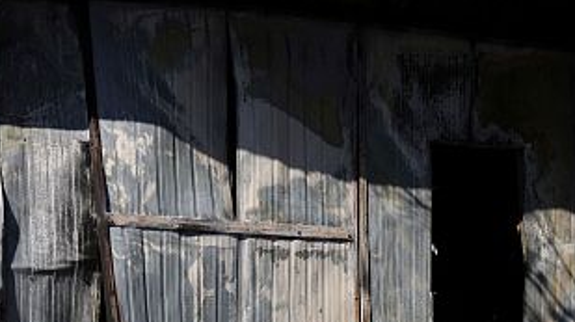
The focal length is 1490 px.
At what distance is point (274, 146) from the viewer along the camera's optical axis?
397 inches

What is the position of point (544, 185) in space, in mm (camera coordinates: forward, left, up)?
(11011, -1910, -177)

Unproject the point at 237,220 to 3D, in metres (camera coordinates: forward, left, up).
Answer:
(9.90, 0.33, -0.39)

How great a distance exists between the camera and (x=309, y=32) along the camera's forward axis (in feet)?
33.7

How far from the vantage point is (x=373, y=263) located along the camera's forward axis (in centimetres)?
1033

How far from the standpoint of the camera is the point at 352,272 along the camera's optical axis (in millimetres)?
10254

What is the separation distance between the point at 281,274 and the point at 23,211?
180 centimetres

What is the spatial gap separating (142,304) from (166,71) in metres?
1.53

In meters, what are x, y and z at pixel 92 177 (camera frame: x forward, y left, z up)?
(9.50, 1.23, -0.11)

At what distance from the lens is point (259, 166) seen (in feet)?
32.8

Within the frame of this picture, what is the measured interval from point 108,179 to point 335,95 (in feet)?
5.76

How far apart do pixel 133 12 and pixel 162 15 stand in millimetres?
201

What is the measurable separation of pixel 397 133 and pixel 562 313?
6.30 feet

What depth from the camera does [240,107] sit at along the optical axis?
1001 centimetres

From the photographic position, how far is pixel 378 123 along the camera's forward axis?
411 inches

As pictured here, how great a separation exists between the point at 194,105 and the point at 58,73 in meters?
0.91

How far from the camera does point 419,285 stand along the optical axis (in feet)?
34.5

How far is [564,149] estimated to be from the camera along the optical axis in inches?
437
